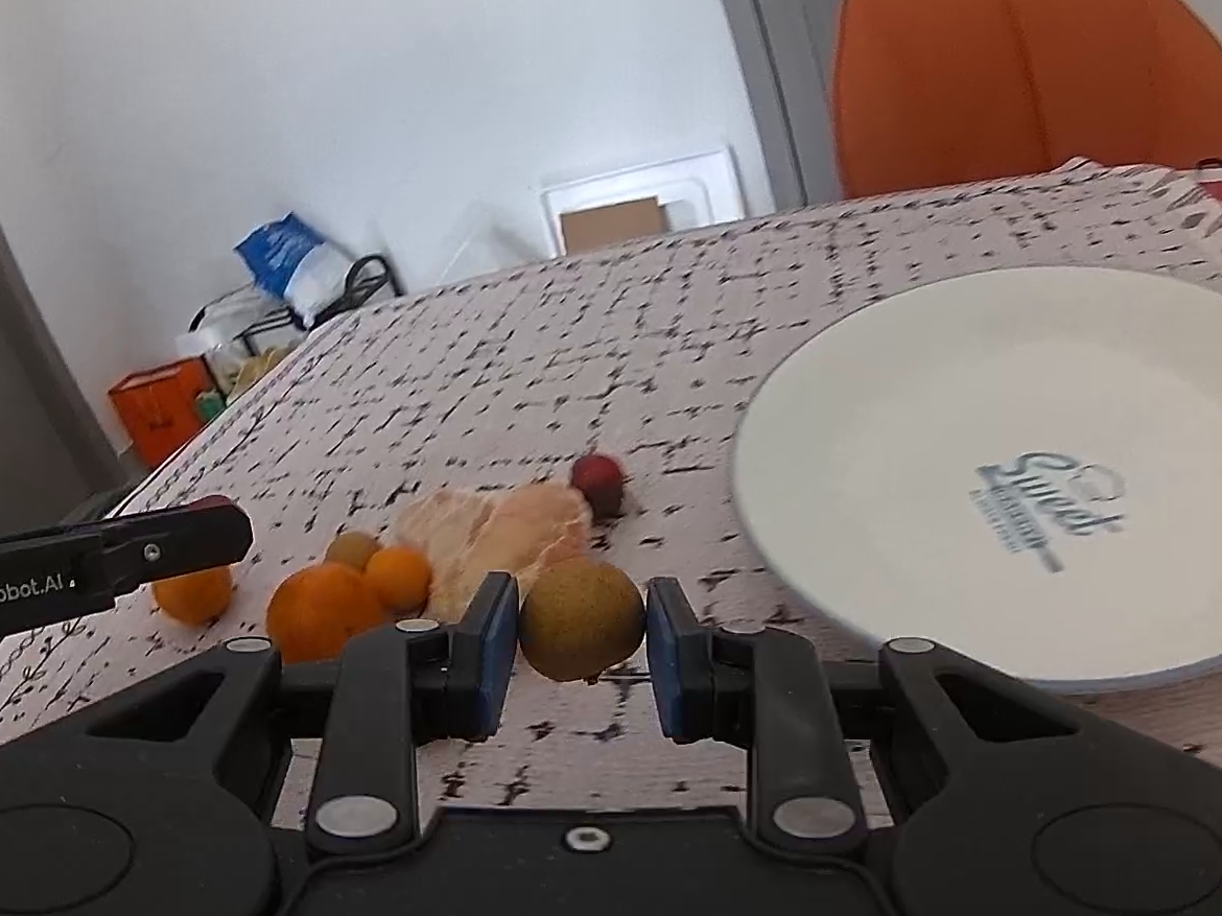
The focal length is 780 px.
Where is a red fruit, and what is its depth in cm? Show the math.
Pixel: (596, 476)
Endpoints: (582, 456), (621, 512)
Apparent span = √((621 - 582)² + (512 - 456)²) = 68 px
Real span ≈ 2.5 cm
Depth = focal length · real span / apparent span = 780 · 2.5 / 68 = 28.7 cm
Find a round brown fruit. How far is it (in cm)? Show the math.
Pixel: (585, 613)
Endpoints: (581, 559), (581, 680)
Apparent span = 680 - 559 = 121 px
Real span ≈ 2.0 cm
Depth = focal length · real span / apparent span = 780 · 2.0 / 121 = 12.9 cm
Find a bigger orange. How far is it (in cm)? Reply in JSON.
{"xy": [324, 604], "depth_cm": 24.0}
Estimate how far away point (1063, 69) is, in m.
0.641
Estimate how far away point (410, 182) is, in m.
1.898
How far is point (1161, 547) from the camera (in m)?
0.179
